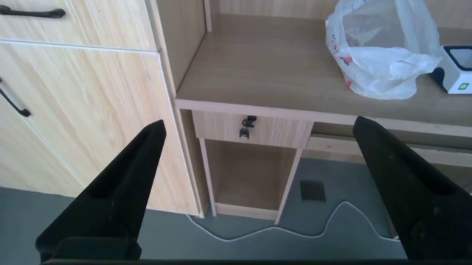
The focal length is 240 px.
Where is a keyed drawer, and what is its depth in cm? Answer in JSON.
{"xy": [276, 132], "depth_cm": 58.1}
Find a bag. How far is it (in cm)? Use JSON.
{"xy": [382, 36], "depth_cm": 60.3}
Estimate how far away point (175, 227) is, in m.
0.990
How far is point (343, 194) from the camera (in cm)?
109.2
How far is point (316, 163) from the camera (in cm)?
118.5
